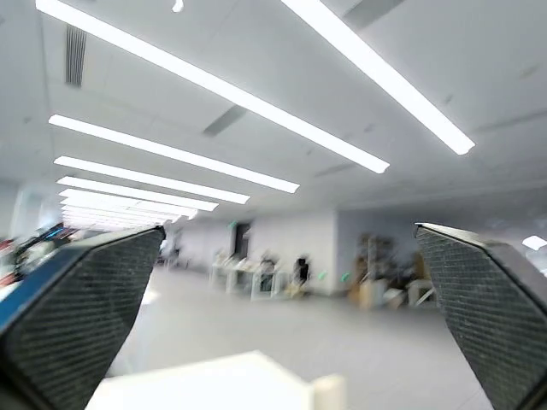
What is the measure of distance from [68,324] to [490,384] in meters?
0.098

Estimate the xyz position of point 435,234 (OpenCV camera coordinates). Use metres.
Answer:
(0.050, 0.005, 0.085)

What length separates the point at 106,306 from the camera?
6.6cm

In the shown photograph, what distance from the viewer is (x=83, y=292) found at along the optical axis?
5.8cm

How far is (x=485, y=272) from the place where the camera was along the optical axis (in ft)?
0.208

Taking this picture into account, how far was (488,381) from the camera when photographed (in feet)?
0.206

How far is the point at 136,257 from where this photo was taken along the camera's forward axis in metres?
0.079

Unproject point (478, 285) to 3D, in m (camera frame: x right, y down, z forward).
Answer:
(0.050, 0.017, 0.066)

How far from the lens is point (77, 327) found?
5.7 cm

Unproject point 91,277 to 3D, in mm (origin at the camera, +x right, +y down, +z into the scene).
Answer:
(-45, 14, 61)

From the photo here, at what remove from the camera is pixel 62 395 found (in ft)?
0.177

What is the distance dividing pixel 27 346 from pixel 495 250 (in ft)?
0.332

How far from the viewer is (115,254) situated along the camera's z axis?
0.069 m

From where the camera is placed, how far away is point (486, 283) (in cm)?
6.3
